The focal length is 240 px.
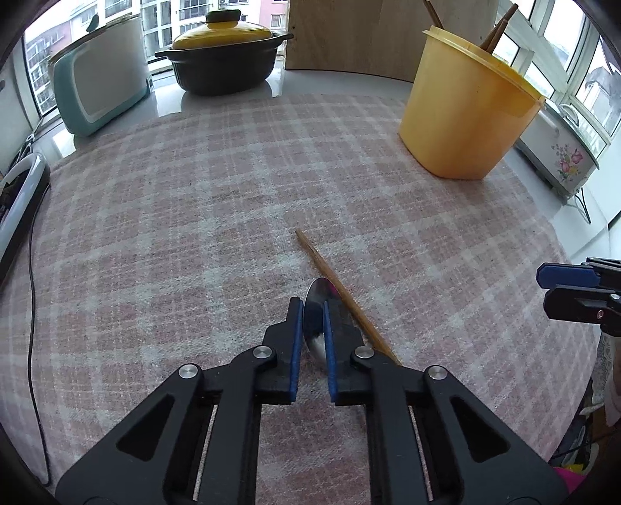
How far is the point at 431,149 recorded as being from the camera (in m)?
0.202

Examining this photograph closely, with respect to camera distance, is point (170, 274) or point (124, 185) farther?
point (124, 185)

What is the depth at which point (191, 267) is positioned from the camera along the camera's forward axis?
0.444 ft

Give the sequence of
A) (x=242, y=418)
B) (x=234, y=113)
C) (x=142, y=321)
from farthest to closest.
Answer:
(x=234, y=113) > (x=142, y=321) > (x=242, y=418)

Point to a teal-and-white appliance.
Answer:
[99,85]

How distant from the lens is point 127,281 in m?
0.122

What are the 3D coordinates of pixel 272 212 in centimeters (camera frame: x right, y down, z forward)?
(-2.8, -2.3, 16.5)

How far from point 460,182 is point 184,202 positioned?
27.2 centimetres

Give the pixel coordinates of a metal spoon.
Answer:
(315, 310)

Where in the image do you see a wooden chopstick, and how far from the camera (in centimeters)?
[342,287], 14.1 centimeters

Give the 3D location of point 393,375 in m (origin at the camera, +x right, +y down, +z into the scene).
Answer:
(0.026, 0.042, 0.065)

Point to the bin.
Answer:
(465,113)

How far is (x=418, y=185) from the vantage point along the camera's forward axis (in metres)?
0.204

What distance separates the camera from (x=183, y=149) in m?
0.191

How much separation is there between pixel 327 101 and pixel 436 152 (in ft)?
0.516

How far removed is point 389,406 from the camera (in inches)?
2.08

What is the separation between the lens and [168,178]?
170 mm

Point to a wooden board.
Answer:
[349,35]

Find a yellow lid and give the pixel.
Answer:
[223, 35]

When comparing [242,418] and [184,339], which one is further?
[184,339]

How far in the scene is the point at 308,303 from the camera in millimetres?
122

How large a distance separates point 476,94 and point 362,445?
0.257m

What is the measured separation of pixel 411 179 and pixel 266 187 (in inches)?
5.30
